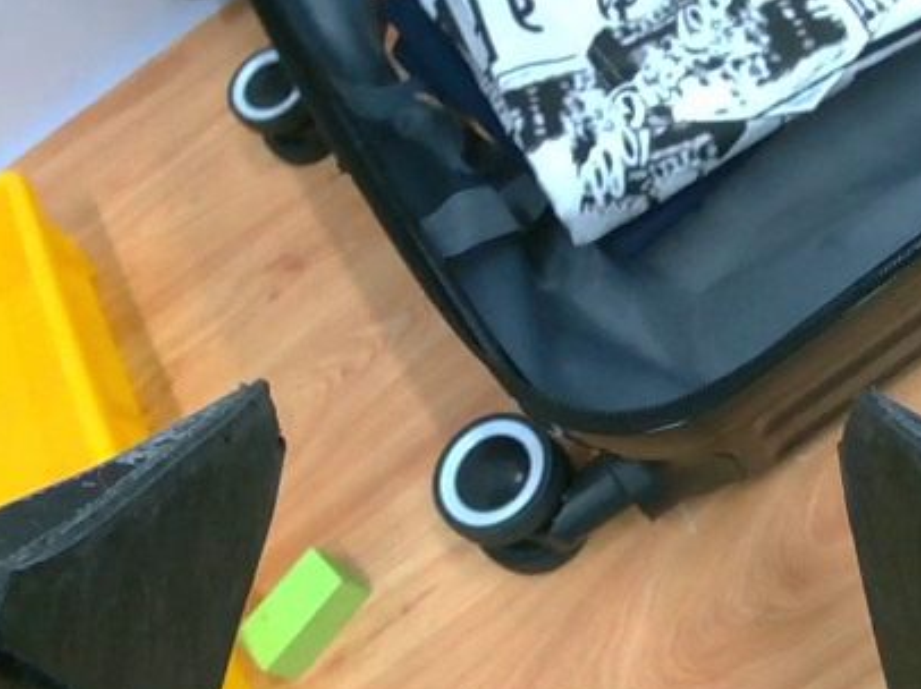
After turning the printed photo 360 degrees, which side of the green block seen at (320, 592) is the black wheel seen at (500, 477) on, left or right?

right

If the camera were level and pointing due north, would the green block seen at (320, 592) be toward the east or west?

west

